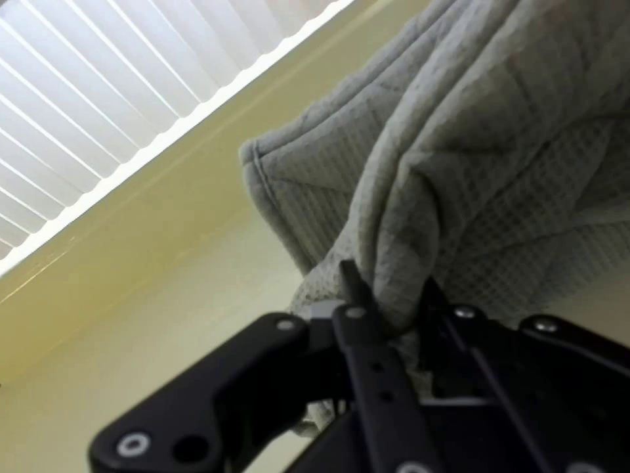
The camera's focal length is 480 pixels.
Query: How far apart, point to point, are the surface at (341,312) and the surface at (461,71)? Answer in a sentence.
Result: The surface at (461,71) lies at a distance from the surface at (341,312) of about 7.5 cm.
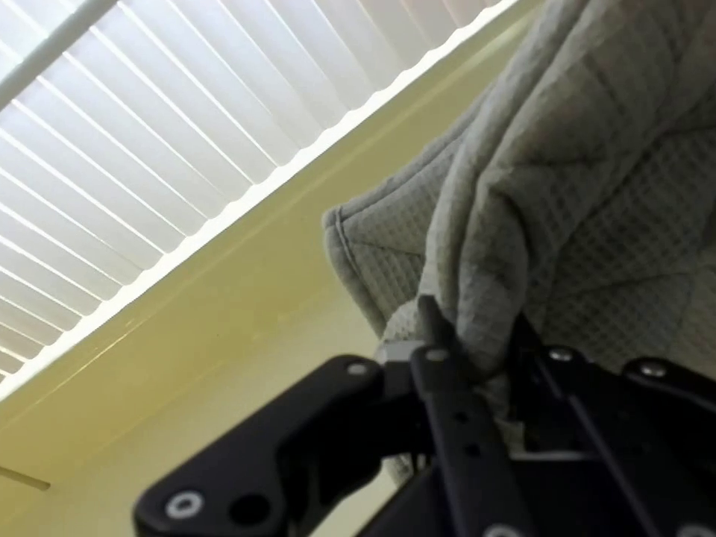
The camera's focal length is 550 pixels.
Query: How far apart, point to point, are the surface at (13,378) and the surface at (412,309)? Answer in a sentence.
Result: The surface at (412,309) lies at a distance from the surface at (13,378) of about 38.8 cm.
